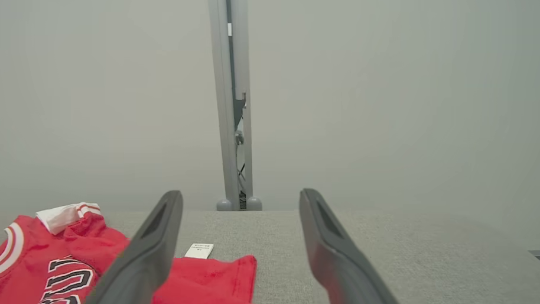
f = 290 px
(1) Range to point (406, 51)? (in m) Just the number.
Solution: 0.633
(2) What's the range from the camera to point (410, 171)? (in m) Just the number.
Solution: 0.711
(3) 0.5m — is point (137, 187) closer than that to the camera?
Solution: no
